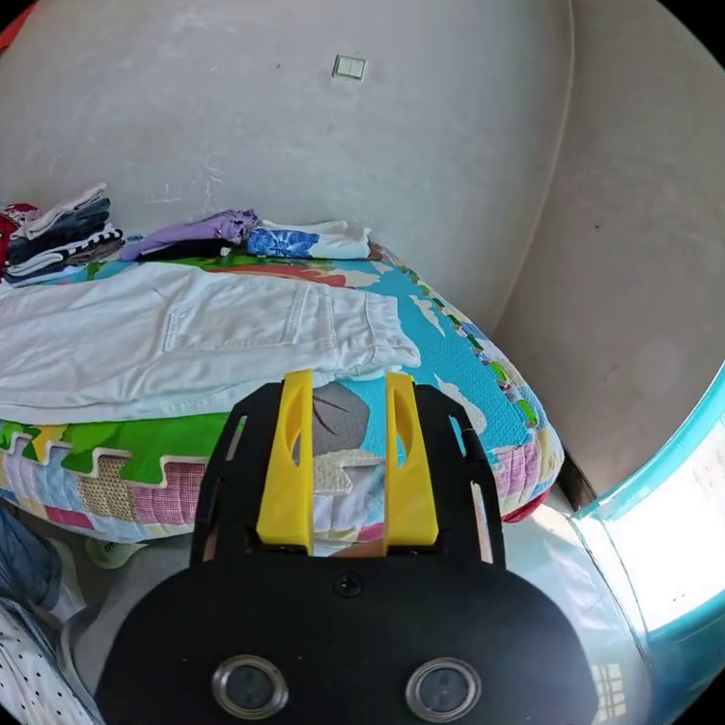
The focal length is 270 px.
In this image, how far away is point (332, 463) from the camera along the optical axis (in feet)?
0.911

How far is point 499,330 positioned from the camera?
1.966 meters

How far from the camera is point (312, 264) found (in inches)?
34.88

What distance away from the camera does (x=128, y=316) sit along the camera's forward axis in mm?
396

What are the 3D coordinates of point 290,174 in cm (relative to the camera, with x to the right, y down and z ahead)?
(-33.7, -91.2, 110.6)

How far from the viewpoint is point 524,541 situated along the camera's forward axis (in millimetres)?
971

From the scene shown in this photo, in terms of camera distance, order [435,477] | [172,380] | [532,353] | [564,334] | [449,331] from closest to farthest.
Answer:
1. [435,477]
2. [172,380]
3. [449,331]
4. [564,334]
5. [532,353]

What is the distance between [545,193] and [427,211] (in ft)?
3.091

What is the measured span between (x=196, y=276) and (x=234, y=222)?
51.0 centimetres

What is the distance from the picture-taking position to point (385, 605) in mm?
39

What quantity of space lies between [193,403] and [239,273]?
578 mm

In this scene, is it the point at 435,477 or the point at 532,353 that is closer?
the point at 435,477

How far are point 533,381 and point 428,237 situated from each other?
3.872 ft

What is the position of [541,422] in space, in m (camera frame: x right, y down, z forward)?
(0.317, 0.102, 0.415)

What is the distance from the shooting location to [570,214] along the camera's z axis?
1.281 meters

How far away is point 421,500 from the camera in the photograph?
66 millimetres

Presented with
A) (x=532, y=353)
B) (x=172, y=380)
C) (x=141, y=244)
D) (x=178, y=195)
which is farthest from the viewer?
(x=532, y=353)

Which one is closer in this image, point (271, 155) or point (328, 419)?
point (328, 419)

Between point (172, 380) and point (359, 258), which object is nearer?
point (172, 380)

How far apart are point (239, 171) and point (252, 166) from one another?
64mm

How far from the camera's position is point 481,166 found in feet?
4.116

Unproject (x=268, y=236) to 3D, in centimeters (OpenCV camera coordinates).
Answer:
(-33.8, -46.6, 90.0)

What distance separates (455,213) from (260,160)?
1093 mm
